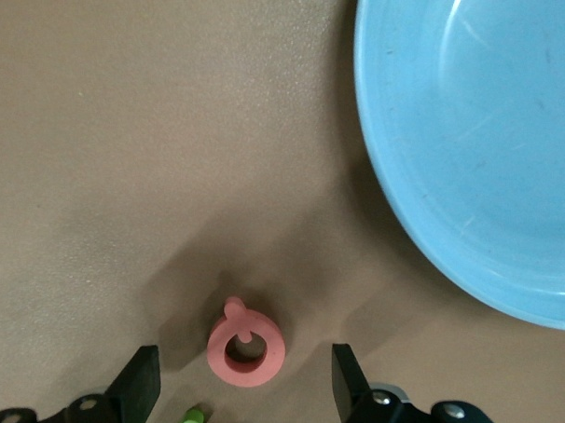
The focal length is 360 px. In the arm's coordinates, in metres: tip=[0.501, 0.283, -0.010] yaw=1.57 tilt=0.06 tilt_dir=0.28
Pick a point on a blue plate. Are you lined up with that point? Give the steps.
Blue plate: pixel (460, 88)
Going straight down, the gripper lands at: (244, 356)
Offset right in the image ≈ 0.086 m
Offset up in the image ≈ 0.114 m
Image right, in the arm's axes = (cos(yaw), sin(yaw)) = (cos(1.57), sin(1.57)) = (0.001, 1.000)
Image up, in the arm's axes = (-sin(yaw), cos(yaw)) = (-1.000, 0.001)
Move = offset right × image right + offset up × image up = 0.086 × (0.001, 1.000) + 0.114 × (-1.000, 0.001) = (-0.114, 0.086) m
Goal = tip + move = (0.501, 0.283) + (-0.114, 0.086) = (0.387, 0.369) m
Length of the move = √((-0.114)² + 0.086²) = 0.143 m
Lined up (within 0.02 m)? 0.143 ≥ 0.02, so no
